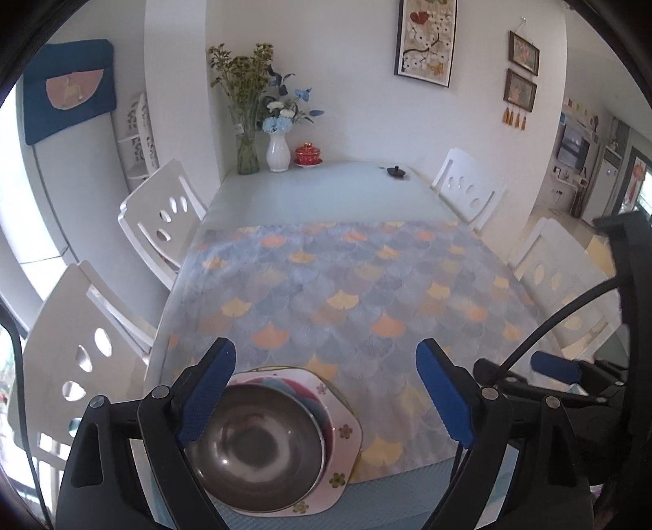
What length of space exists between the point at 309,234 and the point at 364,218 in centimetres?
16.8

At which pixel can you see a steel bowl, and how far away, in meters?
(256, 449), 0.177 meters

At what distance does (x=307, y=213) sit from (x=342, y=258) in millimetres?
205

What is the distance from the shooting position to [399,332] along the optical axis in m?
0.393

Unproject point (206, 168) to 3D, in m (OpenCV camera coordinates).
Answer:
(-0.419, -0.374, 0.776)

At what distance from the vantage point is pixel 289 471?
0.164 m

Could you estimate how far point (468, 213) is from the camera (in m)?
0.766

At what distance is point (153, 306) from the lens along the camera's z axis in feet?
3.787

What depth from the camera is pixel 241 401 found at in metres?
0.186

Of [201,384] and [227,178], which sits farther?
[227,178]

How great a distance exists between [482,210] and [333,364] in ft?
2.349

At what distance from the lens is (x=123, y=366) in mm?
337

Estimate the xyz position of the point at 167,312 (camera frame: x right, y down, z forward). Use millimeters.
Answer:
(-297, 78, 406)

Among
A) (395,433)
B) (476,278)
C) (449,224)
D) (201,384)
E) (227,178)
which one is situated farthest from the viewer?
(227,178)

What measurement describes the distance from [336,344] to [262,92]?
2.971ft

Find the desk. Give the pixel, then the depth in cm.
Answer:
(326, 196), 75.2 cm

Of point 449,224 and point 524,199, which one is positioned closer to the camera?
point 449,224

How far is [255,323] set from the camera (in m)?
0.398

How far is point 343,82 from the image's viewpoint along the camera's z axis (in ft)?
2.533
